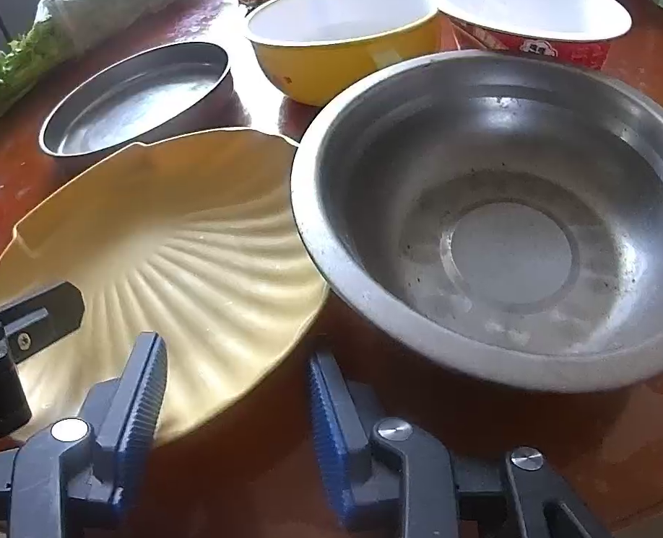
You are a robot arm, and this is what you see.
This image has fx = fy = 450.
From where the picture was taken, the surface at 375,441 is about 0.082 metres away.
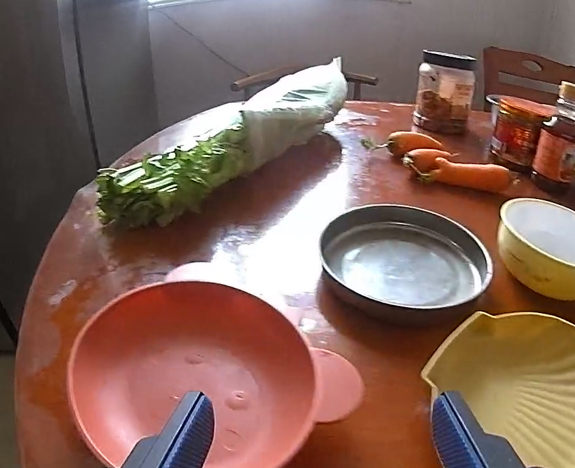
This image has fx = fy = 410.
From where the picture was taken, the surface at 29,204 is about 0.882 metres away.
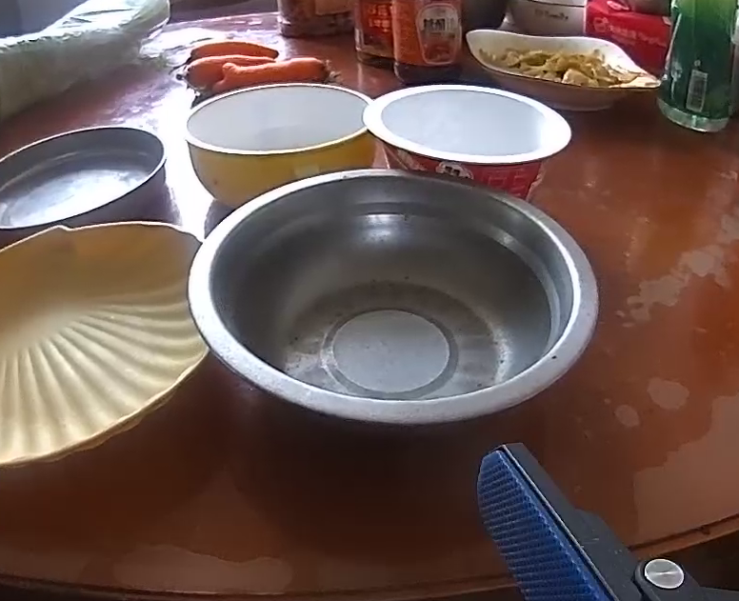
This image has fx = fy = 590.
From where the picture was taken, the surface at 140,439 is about 0.199 metres away.
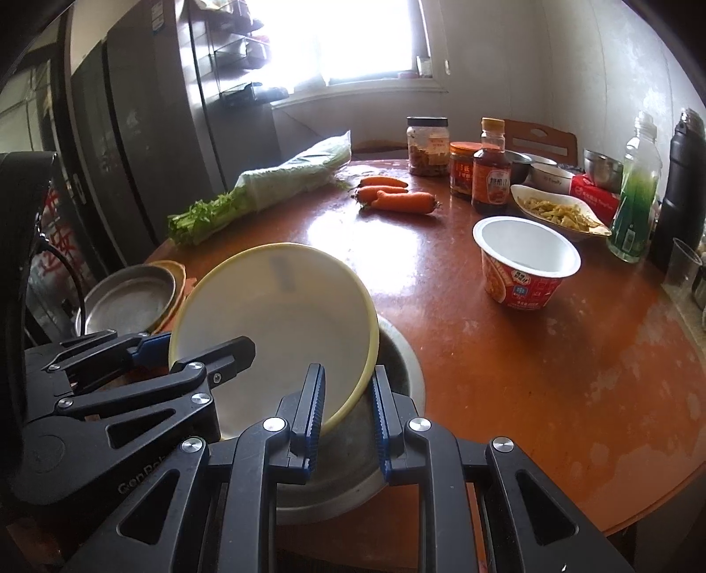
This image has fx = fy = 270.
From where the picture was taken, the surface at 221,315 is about 0.160 metres away.
